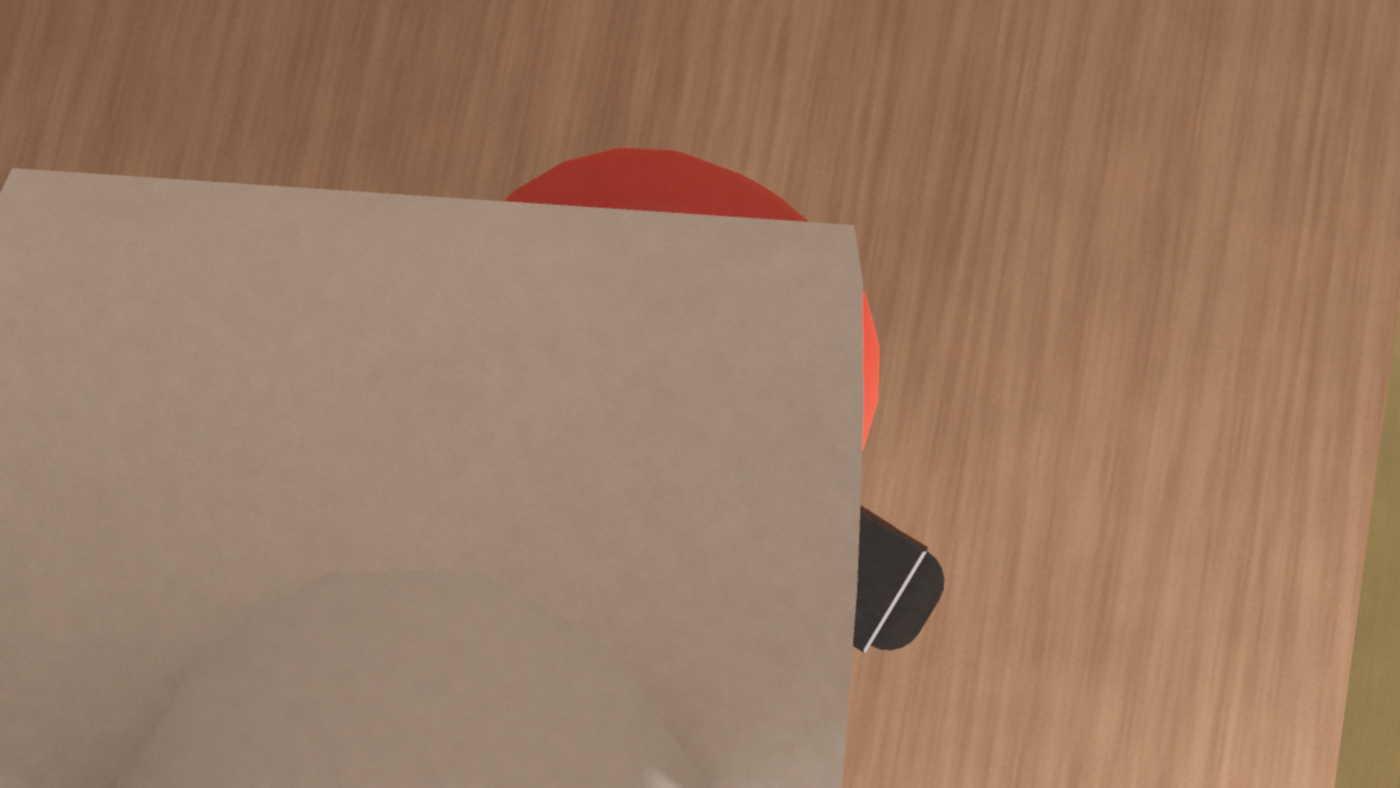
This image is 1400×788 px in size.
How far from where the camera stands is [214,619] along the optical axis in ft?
1.549

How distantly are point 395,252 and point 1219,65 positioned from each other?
25.83 inches

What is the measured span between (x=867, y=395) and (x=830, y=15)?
1.251 feet

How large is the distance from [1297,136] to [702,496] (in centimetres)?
66.4

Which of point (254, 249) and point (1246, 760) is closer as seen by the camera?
point (254, 249)

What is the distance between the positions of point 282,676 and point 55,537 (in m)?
0.031

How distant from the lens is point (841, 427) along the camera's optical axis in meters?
0.480

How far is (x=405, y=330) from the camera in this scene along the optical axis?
48.4 cm

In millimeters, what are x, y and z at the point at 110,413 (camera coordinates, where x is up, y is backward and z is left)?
(-2, -475, 68)

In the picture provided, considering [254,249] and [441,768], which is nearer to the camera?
[441,768]

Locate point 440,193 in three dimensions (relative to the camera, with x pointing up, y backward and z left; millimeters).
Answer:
(53, -1096, 69)

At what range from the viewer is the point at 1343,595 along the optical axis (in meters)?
1.075

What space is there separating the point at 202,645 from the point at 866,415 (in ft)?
0.968

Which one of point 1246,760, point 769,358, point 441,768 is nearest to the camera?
point 441,768

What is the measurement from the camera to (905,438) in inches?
42.57

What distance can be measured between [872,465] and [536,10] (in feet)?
0.509

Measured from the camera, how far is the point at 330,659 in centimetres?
46.2

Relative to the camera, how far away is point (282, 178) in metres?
1.095

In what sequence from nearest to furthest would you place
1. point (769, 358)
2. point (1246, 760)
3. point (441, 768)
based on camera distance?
point (441, 768) < point (769, 358) < point (1246, 760)

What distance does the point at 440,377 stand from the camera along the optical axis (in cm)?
47.9

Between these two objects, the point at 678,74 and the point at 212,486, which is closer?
the point at 212,486

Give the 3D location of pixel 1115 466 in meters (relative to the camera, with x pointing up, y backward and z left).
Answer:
(-0.019, -1.082, -0.109)

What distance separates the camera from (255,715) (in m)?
0.462
